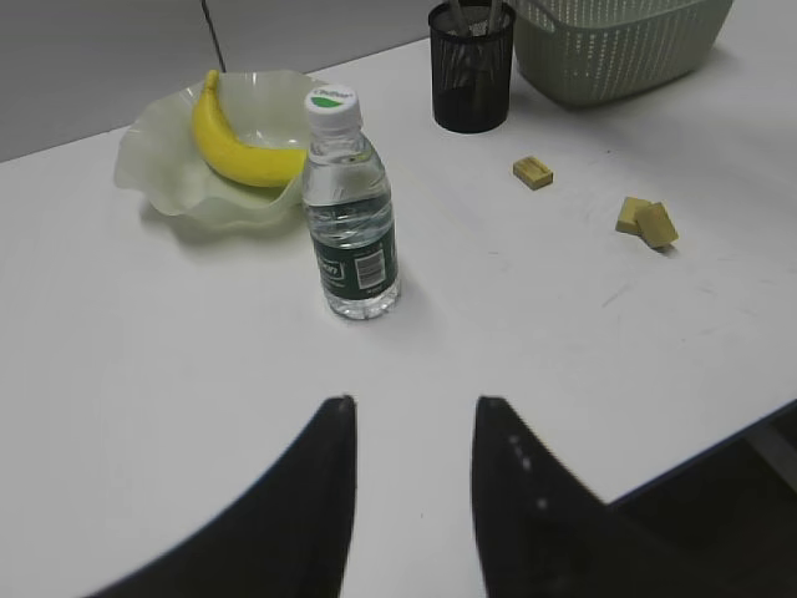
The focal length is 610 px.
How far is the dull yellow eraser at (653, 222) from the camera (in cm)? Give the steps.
Real size ~ 3.2 cm
Endpoints: (646, 207), (664, 245)
Size in the image = sqrt((664 - 646)**2 + (245 - 207)**2) = 42 px
Distance from the camera = focal length * real size / size in the image = 610 * 3.2 / 42 = 46.5 cm
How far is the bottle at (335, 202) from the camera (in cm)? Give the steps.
Real size ~ 5.4 cm
Endpoints: (305, 206), (389, 197)
Size in the image = sqrt((389 - 305)**2 + (206 - 197)**2) = 84 px
Distance from the camera = focal length * real size / size in the image = 610 * 5.4 / 84 = 39.2 cm
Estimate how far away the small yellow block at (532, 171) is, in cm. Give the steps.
Real size ~ 3.5 cm
Endpoints: (518, 160), (547, 184)
Size in the image = sqrt((547 - 518)**2 + (184 - 160)**2) = 38 px
Distance from the camera = focal length * real size / size in the image = 610 * 3.5 / 38 = 56.2 cm
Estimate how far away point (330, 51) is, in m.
0.716
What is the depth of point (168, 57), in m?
0.641
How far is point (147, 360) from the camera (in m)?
0.444
